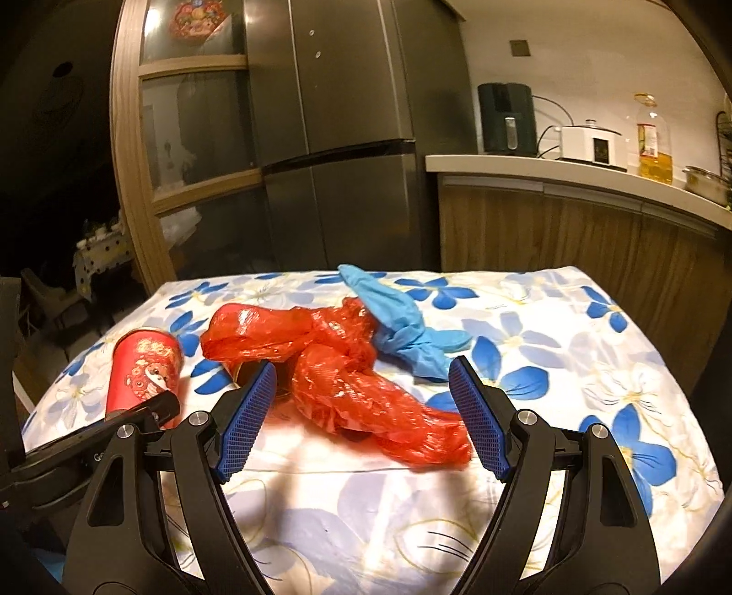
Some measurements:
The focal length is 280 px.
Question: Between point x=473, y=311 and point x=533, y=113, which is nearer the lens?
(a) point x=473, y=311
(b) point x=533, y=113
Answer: a

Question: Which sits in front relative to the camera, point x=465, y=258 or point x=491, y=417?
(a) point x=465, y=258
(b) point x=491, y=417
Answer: b

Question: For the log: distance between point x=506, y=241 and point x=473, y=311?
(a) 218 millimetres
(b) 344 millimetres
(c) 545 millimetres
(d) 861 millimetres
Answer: c

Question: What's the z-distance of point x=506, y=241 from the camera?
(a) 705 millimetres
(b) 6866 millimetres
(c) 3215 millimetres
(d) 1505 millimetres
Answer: a

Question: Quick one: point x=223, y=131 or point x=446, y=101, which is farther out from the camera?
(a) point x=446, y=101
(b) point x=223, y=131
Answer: b

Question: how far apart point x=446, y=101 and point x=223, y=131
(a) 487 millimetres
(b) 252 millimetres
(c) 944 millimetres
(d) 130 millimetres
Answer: c

